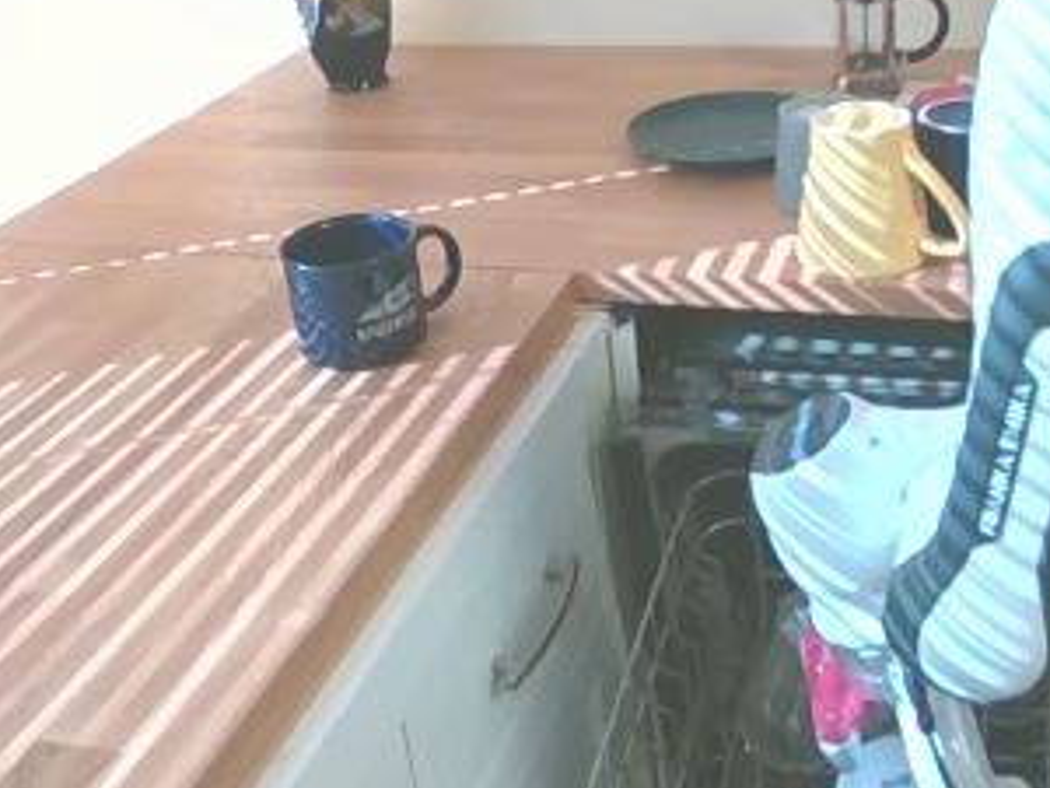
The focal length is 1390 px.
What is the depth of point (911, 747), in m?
0.79
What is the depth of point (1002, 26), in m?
0.64
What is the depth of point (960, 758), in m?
0.78
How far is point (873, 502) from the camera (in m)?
0.78
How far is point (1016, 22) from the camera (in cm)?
62.6
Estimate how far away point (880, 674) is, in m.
0.82
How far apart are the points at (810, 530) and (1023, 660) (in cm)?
14.5
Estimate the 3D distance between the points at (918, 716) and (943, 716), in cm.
2.3
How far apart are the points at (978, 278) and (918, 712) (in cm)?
28.4
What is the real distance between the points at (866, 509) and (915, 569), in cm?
8.8
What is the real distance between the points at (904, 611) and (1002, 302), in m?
0.17
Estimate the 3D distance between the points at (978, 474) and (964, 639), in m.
0.09
